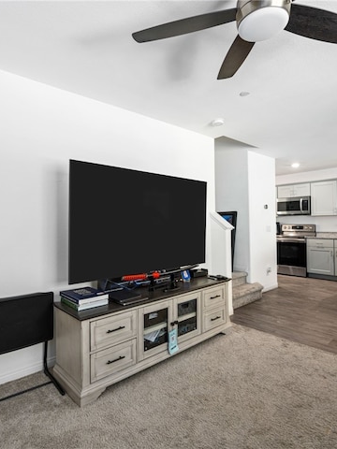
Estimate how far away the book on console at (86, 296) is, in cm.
215.8
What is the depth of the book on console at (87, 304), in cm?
212.4
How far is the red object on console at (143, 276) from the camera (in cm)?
268.0
